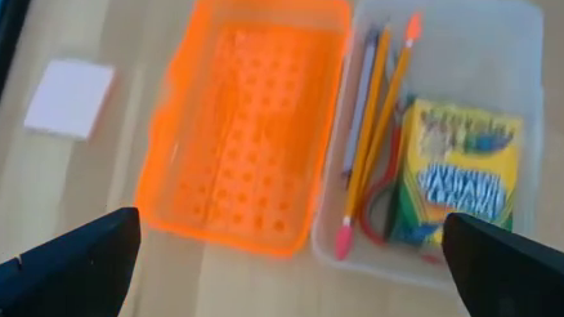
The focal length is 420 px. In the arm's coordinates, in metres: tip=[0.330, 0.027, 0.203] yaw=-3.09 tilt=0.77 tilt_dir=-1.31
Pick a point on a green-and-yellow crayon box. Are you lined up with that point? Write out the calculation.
Green-and-yellow crayon box: pixel (468, 172)
Going straight down, the gripper lands at: (329, 298)
Gap right in the picture ≈ 0.095 m
Gap up in the picture ≈ 0.071 m
Picture right, in the arm's axes = (cos(yaw), sin(yaw)) = (cos(-3.09), sin(-3.09)) = (-0.999, -0.052)
Picture up, in the arm's axes = (-sin(yaw), cos(yaw)) = (0.052, -0.999)
Move = gap right × picture right + gap up × picture up = 0.095 × (-0.999, -0.052) + 0.071 × (0.052, -0.999) = (-0.091, -0.076) m
Goal = tip + move = (0.330, 0.027) + (-0.091, -0.076) = (0.239, -0.049) m
Length of the move = √((-0.091)² + (-0.076)²) = 0.119 m
Lined up (within 0.02 m)? 0.119 ≥ 0.02, so no
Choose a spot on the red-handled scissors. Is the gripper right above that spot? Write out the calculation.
Red-handled scissors: pixel (390, 202)
Going straight down, the gripper lands at: (329, 298)
Gap right in the picture ≈ 0.048 m
Gap up in the picture ≈ 0.062 m
Picture right, in the arm's axes = (cos(yaw), sin(yaw)) = (cos(-3.09), sin(-3.09)) = (-0.999, -0.052)
Picture up, in the arm's axes = (-sin(yaw), cos(yaw)) = (0.052, -0.999)
Move = gap right × picture right + gap up × picture up = 0.048 × (-0.999, -0.052) + 0.062 × (0.052, -0.999) = (-0.045, -0.064) m
Goal = tip + move = (0.330, 0.027) + (-0.045, -0.064) = (0.285, -0.037) m
Length of the move = √((-0.045)² + (-0.064)²) = 0.078 m
Lined up (within 0.02 m)? 0.078 ≥ 0.02, so no
